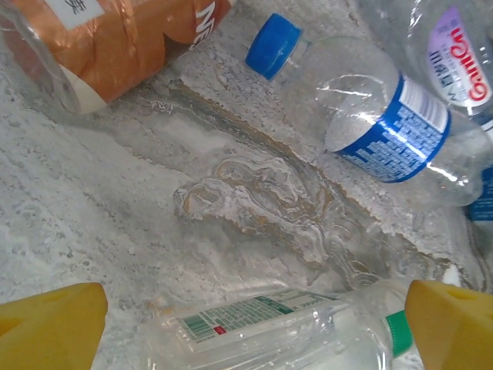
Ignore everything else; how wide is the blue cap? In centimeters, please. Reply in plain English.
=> Best guess: 1.9 centimetres.
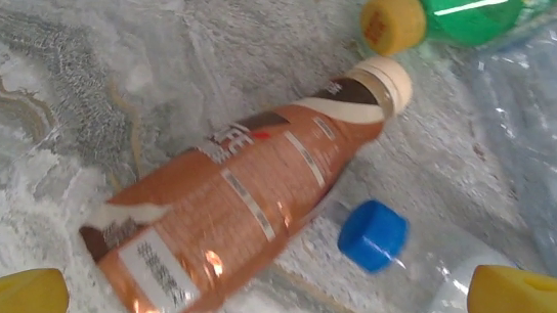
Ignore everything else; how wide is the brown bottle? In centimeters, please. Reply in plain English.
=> Best guess: 5.0 centimetres.
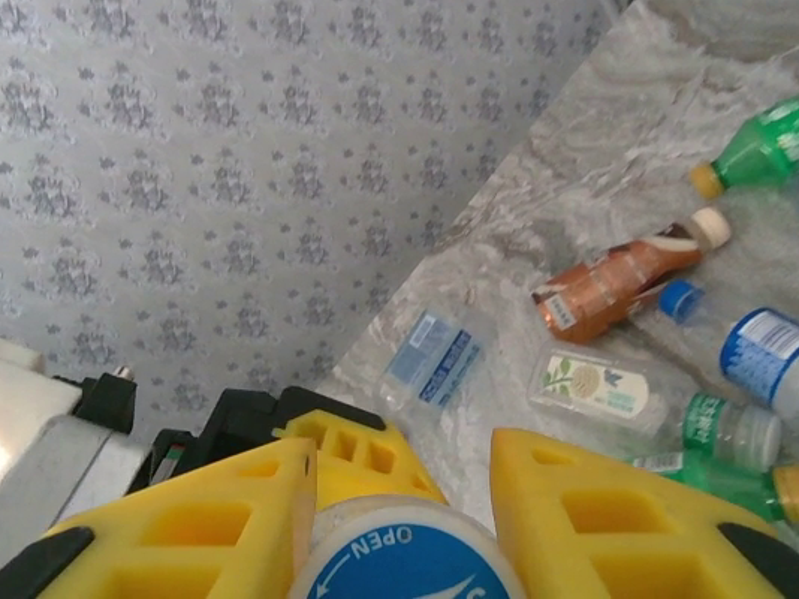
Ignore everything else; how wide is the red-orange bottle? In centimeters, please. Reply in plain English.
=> Best guess: 5.1 centimetres.
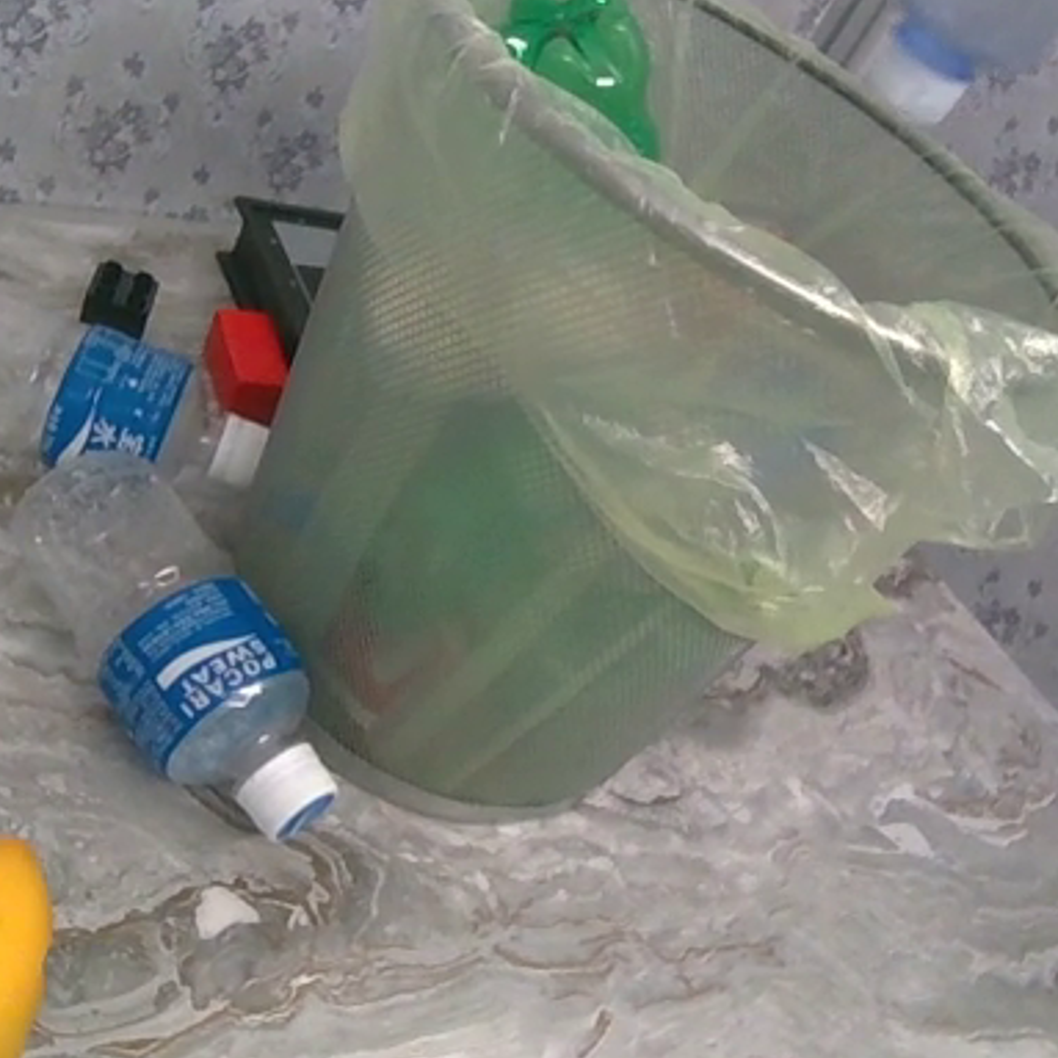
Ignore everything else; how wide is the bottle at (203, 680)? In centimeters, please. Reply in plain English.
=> Best guess: 6.2 centimetres.
